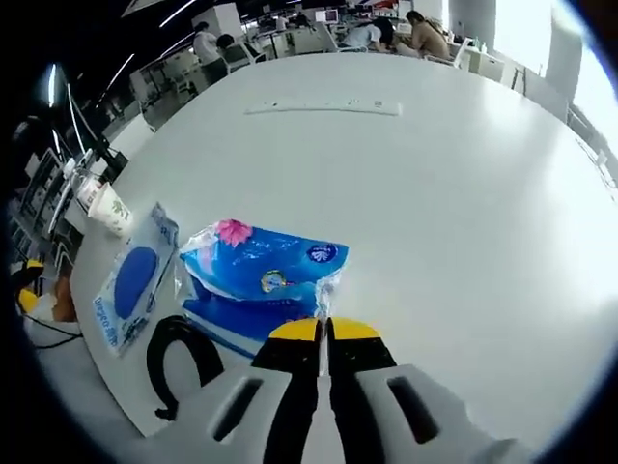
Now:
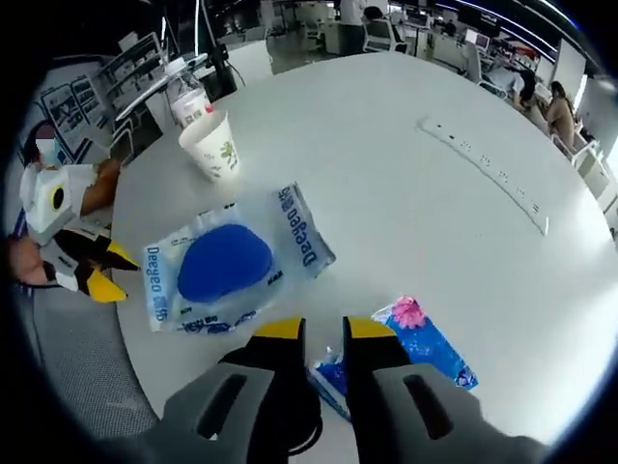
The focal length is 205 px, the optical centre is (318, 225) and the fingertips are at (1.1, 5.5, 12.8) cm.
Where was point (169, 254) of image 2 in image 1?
[107, 296]
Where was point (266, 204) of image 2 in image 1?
[149, 225]
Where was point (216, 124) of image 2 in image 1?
[104, 191]
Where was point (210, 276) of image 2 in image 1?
[130, 291]
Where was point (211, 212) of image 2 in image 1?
[121, 251]
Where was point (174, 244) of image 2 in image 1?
[108, 287]
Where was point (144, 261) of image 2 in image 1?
[94, 310]
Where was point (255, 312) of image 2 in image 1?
[153, 296]
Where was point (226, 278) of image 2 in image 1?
[136, 285]
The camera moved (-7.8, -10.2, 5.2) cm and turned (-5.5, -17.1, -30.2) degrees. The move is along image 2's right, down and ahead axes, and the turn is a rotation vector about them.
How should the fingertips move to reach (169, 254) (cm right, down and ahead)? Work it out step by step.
In image 1: (107, 296)
Lens distortion: too large to triangulate
Estimated depth ≈ 19.0 cm
Right of the camera ≈ -17.3 cm
Down from the camera ≈ 3.4 cm
From the fingertips = (right, down, depth) − fingertips = (-17.3, 3.4, 19.0) − (1.1, 5.5, 12.8) = (-18.4, -2.1, 6.2) cm
Would closing now pinch that exact spot? no
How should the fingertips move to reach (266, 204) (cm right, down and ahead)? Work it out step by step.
In image 1: (149, 225)
Lens distortion: too large to triangulate
Estimated depth ≈ 21.3 cm
Right of the camera ≈ -5.5 cm
Down from the camera ≈ -2.3 cm
From the fingertips = (right, down, depth) − fingertips = (-5.5, -2.3, 21.3) − (1.1, 5.5, 12.8) = (-6.6, -7.8, 8.5) cm
Would closing now pinch that exact spot? no
